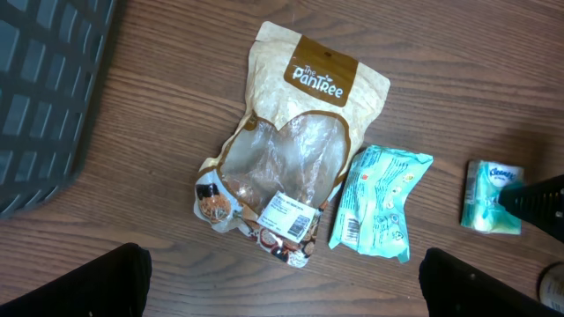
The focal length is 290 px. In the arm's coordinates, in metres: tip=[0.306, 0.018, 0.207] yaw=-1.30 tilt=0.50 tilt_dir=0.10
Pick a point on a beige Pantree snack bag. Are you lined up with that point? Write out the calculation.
Beige Pantree snack bag: pixel (267, 185)
Going straight down, the gripper lands at: (263, 201)
Offset right in the image ~ 0.003 m
Offset up in the image ~ 0.016 m
Image right, in the arm's axes = (cos(yaw), sin(yaw)) = (cos(-1.30), sin(-1.30)) = (0.267, -0.964)
Image up, in the arm's axes = (-sin(yaw), cos(yaw)) = (0.964, 0.267)
Move = offset right * image right + offset up * image up = 0.003 * (0.267, -0.964) + 0.016 * (0.964, 0.267) = (0.016, 0.001) m
Goal = tip + move = (0.306, 0.018) + (0.016, 0.001) = (0.322, 0.019) m
Distance to move = sqrt(0.016**2 + 0.001**2) = 0.016 m
Lined up (within 0.02 m)? 0.016 < 0.02, so yes
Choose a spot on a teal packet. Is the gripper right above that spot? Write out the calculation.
Teal packet: pixel (389, 170)
Going straight down, the gripper lands at: (263, 201)
Offset right in the image ~ 0.124 m
Offset up in the image ~ 0.032 m
Image right, in the arm's axes = (cos(yaw), sin(yaw)) = (cos(-1.30), sin(-1.30)) = (0.267, -0.964)
Image up, in the arm's axes = (-sin(yaw), cos(yaw)) = (0.964, 0.267)
Move = offset right * image right + offset up * image up = 0.124 * (0.267, -0.964) + 0.032 * (0.964, 0.267) = (0.064, -0.111) m
Goal = tip + move = (0.306, 0.018) + (0.064, -0.111) = (0.370, -0.093) m
Distance to move = sqrt(0.064**2 + (-0.111)**2) = 0.128 m
Lined up (within 0.02 m)? 0.128 >= 0.02, so no
